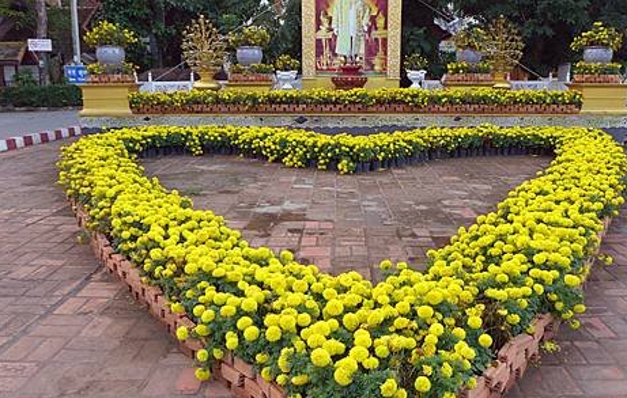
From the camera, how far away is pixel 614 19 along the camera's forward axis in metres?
14.2

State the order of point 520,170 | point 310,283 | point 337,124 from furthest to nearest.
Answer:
point 337,124, point 520,170, point 310,283

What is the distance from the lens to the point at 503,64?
12.5 m

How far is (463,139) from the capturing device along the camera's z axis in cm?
870

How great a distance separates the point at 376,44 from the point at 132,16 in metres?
13.1

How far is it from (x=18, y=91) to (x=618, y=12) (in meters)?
19.6

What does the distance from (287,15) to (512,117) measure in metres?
8.66

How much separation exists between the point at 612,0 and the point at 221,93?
34.6 feet

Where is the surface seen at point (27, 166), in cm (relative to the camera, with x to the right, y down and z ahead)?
(-423, -49, 872)

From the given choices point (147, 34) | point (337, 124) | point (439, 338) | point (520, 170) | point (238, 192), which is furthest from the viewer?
point (147, 34)

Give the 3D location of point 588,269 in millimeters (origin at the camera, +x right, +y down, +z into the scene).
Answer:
(1775, 457, 3642)

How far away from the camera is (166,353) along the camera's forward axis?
9.79ft

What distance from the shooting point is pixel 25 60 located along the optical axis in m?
24.4

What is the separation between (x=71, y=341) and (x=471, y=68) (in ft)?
35.8

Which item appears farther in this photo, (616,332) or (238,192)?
(238,192)

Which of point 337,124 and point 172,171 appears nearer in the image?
point 172,171

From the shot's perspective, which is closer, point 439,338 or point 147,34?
point 439,338

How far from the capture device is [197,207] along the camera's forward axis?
18.8ft

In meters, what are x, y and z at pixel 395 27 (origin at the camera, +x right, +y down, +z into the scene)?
(1.96, -4.10, 13.63)

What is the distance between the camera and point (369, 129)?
10.7 m

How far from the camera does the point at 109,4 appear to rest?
74.3 ft

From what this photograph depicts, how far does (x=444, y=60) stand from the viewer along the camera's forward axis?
16868mm

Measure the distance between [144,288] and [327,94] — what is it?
7.82 meters
